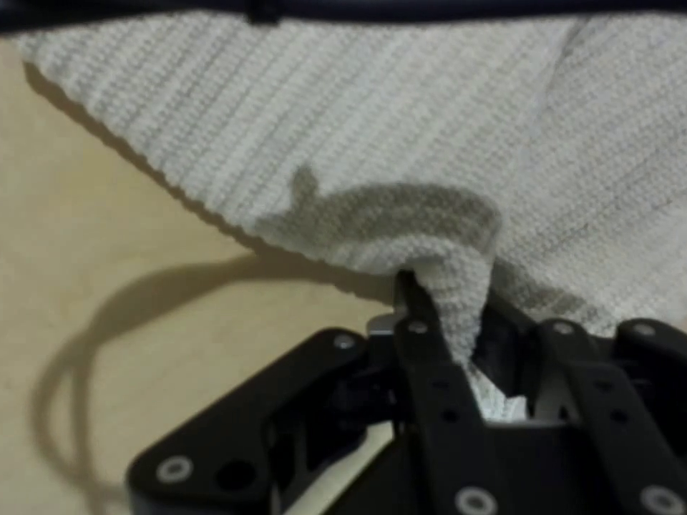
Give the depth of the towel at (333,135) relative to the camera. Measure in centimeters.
approx. 15.2 cm
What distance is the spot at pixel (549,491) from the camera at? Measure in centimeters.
approx. 8.1 cm
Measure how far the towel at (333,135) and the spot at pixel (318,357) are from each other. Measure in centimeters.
approx. 6.8 cm
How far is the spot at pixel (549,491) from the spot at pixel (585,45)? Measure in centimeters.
approx. 12.3 cm
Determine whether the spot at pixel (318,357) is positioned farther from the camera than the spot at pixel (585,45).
no
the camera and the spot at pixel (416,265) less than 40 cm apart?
yes
